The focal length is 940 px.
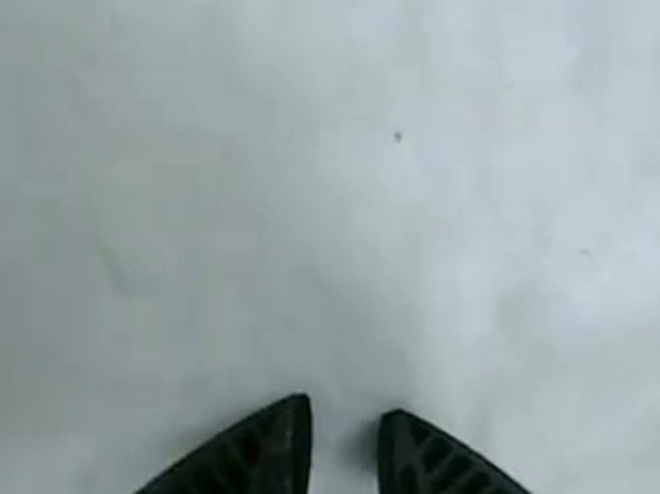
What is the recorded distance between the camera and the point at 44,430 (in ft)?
0.43

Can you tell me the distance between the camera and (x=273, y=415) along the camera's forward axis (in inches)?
4.89

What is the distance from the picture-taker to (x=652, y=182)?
122 mm

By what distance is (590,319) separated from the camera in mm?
126

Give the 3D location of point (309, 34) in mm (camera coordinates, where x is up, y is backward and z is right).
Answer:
(26, -118, -2)

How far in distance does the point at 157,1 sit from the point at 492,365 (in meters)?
0.06

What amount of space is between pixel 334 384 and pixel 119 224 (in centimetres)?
3.6

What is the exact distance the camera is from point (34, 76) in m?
0.12

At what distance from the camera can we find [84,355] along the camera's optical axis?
0.13 meters

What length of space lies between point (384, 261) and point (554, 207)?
0.02 metres

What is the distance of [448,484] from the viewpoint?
114 millimetres

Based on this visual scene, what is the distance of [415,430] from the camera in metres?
0.12

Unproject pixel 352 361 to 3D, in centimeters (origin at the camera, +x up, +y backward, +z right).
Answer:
(-1.6, -12.8, 0.3)

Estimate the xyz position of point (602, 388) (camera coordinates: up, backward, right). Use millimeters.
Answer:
(-20, -129, 38)

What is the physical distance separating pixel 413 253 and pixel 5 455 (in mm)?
64

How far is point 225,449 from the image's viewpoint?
11.8cm

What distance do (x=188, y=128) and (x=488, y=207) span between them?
4.0 cm
